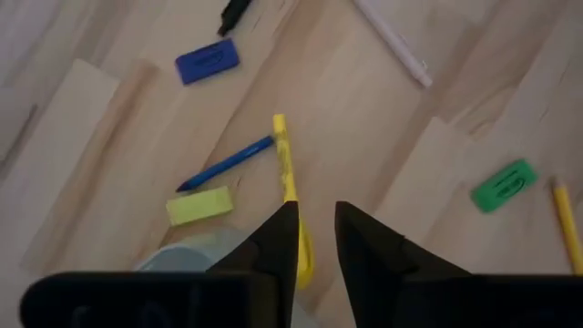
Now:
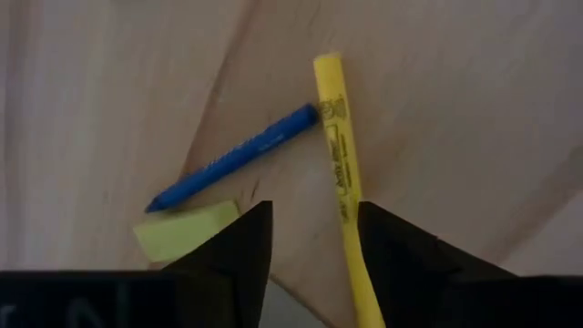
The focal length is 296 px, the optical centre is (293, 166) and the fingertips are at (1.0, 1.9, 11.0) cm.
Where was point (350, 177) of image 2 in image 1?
[287, 170]
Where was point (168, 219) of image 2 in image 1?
[189, 196]
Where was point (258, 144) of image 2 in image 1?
[245, 152]
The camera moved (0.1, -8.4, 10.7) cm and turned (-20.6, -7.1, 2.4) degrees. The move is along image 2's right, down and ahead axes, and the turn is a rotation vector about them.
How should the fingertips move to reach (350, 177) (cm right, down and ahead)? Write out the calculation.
Same point in image 1: (287, 170)
Lens distortion: small
Corrected for the turn = (287, 170) rotated by (20.6, 7.1, -2.4) degrees = (323, 58)
Shift in y = 58 - 177 = -119 px
Pixels from centre = 58 - 166 = -108 px
Depth = (focal length * move down - pixels from centre * move ahead) / shift = (296 * (-8.4) - (-108) * 10.7) / (-119) = (-2486.4 - (-1155.6)) / (-119) = -1330.8 / (-119) = 11.2 cm
Right of the camera = (x - centre x) * depth / focal length = (350 - 293) * 11.2 / 296 = 2.2 cm
Down from the camera = (y - centre y) * depth / focal length = (177 - 166) * 11.2 / 296 = 0.4 cm
From the fingertips = (right, down, depth) - fingertips = (2.2, 0.4, 11.2) - (1.0, 1.9, 11.0) = (1.2, -1.5, 0.2) cm
Between the fingers? maybe
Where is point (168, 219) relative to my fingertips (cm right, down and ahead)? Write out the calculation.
Same point in image 1: (189, 196)
Lens distortion: small
Corrected for the turn = (189, 196) rotated by (20.6, 7.1, -2.4) degrees = (226, 92)
Shift in y = 92 - 219 = -127 px
Pixels from centre = 92 - 166 = -74 px
Depth = (focal length * move down - pixels from centre * move ahead) / shift = (296 * (-8.4) - (-74) * 10.7) / (-127) = (-2486.4 - (-791.8)) / (-127) = -1694.6 / (-127) = 13.3 cm
Right of the camera = (x - centre x) * depth / focal length = (168 - 293) * 13.3 / 296 = -5.6 cm
Down from the camera = (y - centre y) * depth / focal length = (219 - 166) * 13.3 / 296 = 2.4 cm
From the fingertips = (right, down, depth) - fingertips = (-5.6, 2.4, 13.3) - (1.0, 1.9, 11.0) = (-6.6, 0.5, 2.3) cm
Between the fingers? no
